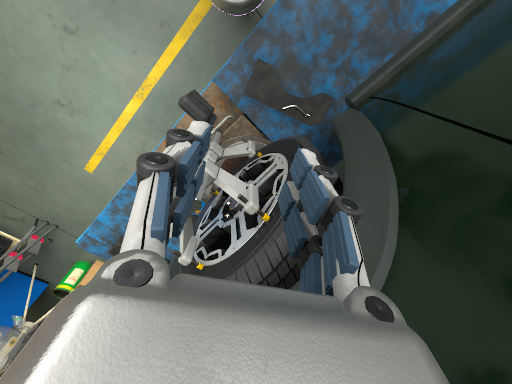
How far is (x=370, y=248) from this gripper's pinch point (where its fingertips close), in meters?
0.226

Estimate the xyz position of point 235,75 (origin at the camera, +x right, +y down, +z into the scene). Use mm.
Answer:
(-73, -414, 772)

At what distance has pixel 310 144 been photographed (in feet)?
1.992

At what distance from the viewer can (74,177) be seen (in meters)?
2.010

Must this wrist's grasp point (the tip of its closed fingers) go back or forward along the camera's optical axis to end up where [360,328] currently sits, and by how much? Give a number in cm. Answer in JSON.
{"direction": "back", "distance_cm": 9.8}

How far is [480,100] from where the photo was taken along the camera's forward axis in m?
0.322

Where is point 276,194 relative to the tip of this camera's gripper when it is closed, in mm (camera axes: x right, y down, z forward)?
(61, 16, 438)

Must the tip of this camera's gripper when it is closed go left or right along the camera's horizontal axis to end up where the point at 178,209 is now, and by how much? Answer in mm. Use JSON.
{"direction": "left", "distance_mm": 34}

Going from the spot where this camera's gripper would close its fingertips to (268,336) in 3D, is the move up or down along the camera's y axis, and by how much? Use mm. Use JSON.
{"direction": "down", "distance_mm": 38}

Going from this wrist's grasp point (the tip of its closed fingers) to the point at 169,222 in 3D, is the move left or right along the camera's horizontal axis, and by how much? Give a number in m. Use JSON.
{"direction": "left", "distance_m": 0.037}

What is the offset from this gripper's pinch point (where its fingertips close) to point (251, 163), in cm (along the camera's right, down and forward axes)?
(-1.2, -10.0, 68.3)

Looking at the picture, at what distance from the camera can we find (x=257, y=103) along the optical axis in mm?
825

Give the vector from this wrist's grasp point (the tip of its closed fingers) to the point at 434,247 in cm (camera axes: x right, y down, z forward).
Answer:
(21.1, 7.3, 10.1)

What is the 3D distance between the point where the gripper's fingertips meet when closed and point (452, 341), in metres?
0.235

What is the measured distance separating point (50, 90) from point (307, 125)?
6.380 ft

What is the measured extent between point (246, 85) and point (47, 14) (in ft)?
5.236

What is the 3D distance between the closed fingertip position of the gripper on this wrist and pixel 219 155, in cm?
52.3

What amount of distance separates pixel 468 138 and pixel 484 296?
0.215 m

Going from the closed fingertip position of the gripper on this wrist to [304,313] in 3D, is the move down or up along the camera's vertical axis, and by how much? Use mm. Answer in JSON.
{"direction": "down", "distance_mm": 38}

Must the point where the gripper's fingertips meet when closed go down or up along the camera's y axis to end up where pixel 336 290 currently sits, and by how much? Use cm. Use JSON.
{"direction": "down", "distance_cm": 4.2}
